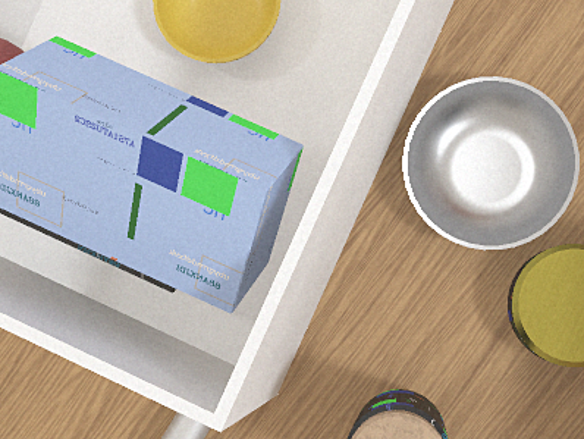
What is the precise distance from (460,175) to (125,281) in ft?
0.862

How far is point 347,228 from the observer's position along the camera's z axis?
55.6 centimetres

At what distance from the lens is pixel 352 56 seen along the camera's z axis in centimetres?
59.6

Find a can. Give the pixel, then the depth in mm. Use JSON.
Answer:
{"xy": [572, 306], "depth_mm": 520}

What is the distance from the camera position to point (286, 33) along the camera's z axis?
0.605 metres

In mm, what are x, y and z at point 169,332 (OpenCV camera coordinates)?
(-91, 85, 595)

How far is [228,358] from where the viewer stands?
0.586 metres

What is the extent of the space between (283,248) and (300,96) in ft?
0.379

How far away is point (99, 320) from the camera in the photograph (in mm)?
533

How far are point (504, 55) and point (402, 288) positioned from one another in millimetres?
189

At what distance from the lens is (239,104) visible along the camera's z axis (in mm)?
605

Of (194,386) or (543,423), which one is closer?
(194,386)

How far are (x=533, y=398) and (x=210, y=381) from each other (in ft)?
0.767

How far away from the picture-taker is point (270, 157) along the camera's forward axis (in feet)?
1.454

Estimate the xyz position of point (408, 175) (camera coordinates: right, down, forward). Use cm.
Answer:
(8.2, -3.1, 55.4)

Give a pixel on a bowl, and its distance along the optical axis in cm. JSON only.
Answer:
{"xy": [490, 163], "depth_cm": 57.0}

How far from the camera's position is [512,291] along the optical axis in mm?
533
